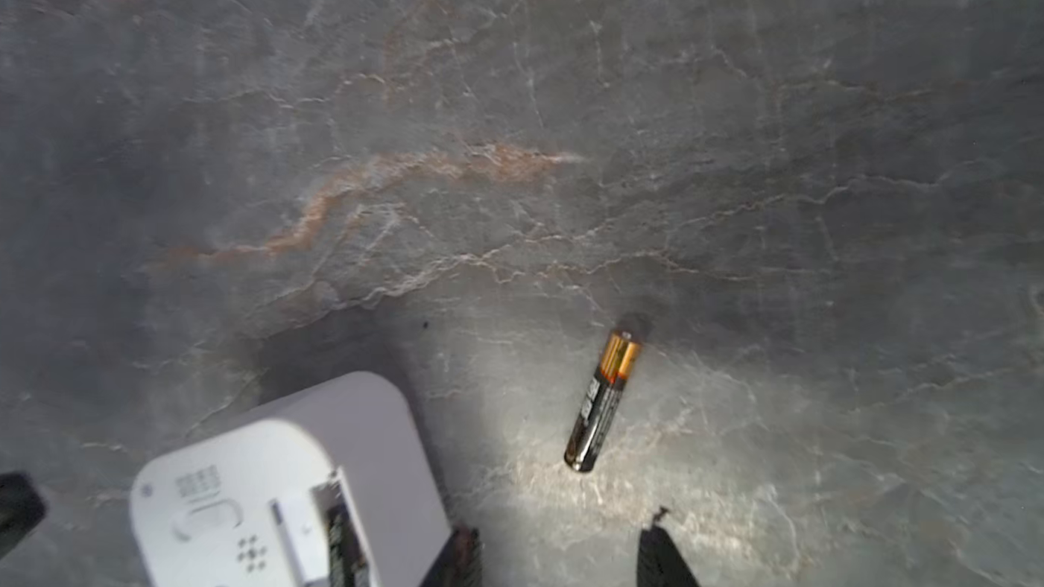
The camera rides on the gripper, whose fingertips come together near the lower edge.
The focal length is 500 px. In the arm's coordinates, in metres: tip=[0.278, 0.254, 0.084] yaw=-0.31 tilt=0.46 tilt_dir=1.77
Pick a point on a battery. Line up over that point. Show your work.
Battery: pixel (621, 348)
Where the gripper would land: (602, 439)
Gap right in the image ≈ 0.005 m
Gap up in the image ≈ 0.027 m
Image right, in the arm's axes = (cos(yaw), sin(yaw)) = (cos(-0.31), sin(-0.31)) = (0.952, -0.305)
Image up, in the arm's axes = (-sin(yaw), cos(yaw)) = (0.305, 0.952)
Move = gap right × image right + gap up × image up = 0.005 × (0.952, -0.305) + 0.027 × (0.305, 0.952) = (0.013, 0.024) m
Goal = tip + move = (0.278, 0.254) + (0.013, 0.024) = (0.291, 0.278) m
Length of the move = √(0.013² + 0.024²) = 0.027 m
Lined up already (within 0.02 m)? 0.027 ≥ 0.02, so no
